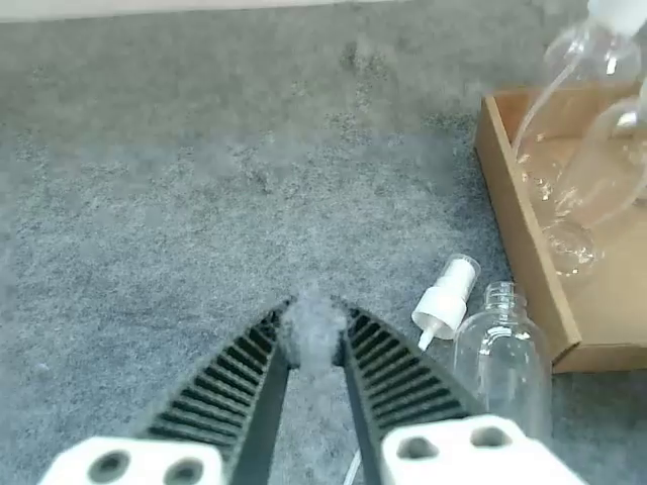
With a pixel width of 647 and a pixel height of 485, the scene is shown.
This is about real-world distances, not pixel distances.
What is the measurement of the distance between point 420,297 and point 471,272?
0.098 ft

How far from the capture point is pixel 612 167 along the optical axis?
0.902ft

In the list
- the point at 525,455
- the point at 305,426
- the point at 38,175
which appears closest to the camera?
the point at 525,455

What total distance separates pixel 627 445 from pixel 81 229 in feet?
1.034

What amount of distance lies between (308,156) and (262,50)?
120 millimetres

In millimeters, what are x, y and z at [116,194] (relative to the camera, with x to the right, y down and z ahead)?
(-135, -31, 301)

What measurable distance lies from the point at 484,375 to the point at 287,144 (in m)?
0.189

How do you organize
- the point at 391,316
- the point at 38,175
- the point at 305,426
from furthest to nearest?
the point at 38,175
the point at 391,316
the point at 305,426

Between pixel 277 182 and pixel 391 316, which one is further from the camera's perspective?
pixel 277 182

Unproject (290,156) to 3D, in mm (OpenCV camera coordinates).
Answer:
(-22, -57, 305)

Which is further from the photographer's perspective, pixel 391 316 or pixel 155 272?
pixel 155 272

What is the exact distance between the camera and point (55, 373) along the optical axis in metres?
0.242

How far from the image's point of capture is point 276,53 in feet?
1.188

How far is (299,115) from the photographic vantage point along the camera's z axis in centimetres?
32.4

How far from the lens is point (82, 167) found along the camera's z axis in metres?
0.317

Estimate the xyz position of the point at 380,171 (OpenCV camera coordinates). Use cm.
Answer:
(3.7, -4.5, 29.2)

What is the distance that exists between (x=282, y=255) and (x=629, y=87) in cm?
22.1

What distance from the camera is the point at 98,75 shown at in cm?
36.6

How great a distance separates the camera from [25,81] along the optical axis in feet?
1.219

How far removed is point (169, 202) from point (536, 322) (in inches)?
8.77

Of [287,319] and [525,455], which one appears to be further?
[287,319]

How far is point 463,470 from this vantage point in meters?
0.070

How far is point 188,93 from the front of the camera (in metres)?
0.347
